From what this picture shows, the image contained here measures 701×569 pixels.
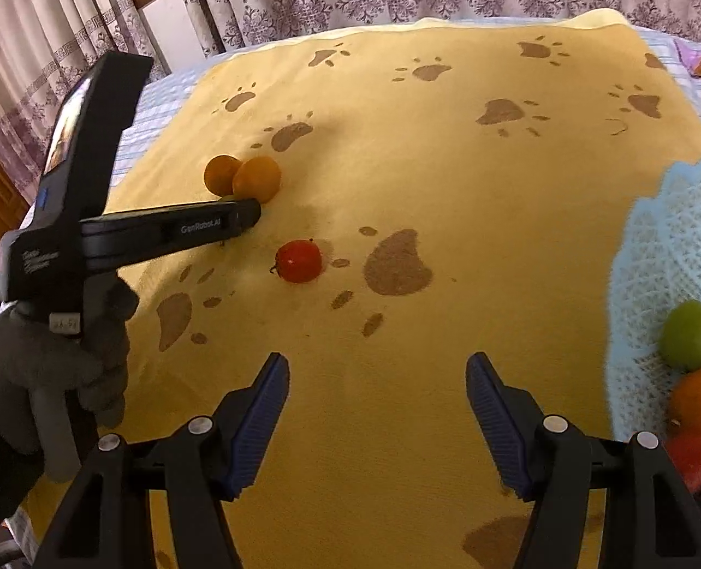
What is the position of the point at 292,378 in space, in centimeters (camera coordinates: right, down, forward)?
(-3.0, 4.8, 16.7)

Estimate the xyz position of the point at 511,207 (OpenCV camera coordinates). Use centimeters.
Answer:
(9.4, -4.6, 17.8)

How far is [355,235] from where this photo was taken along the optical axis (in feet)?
0.67

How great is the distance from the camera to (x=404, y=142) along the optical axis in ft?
0.78

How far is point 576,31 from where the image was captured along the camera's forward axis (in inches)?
10.02

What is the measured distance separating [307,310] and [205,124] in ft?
1.03

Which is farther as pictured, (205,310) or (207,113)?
(207,113)

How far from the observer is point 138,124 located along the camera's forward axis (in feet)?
1.52

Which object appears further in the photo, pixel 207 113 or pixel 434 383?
pixel 207 113

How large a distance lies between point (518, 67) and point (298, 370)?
13.37 inches

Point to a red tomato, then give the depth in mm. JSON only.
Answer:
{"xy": [299, 261], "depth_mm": 190}

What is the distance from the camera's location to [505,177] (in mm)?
190

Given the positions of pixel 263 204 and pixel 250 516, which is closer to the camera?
pixel 250 516

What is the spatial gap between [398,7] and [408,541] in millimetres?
837

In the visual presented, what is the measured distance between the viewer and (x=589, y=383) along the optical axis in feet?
0.39

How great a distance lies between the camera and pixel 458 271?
16.8 centimetres

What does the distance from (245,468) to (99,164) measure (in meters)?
0.14

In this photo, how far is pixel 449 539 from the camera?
0.336 feet
